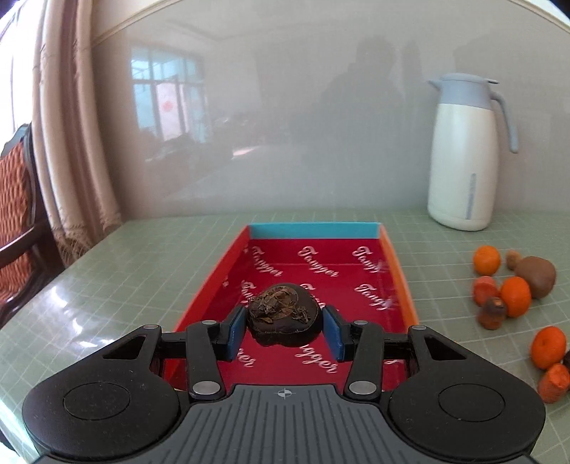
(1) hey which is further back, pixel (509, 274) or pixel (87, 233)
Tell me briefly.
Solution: Pixel (87, 233), I'd say.
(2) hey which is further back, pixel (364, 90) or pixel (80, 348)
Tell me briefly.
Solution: Pixel (364, 90), I'd say.
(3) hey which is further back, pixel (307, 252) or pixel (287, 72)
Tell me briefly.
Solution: Pixel (287, 72), I'd say.
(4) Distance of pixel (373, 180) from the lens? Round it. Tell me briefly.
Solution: The depth is 19in.
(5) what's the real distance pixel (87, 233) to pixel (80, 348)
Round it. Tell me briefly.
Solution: 17in or so.
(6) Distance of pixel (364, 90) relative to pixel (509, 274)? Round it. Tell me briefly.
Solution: 15in or so.
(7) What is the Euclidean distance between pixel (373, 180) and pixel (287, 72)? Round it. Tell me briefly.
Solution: Straight line: 10in.
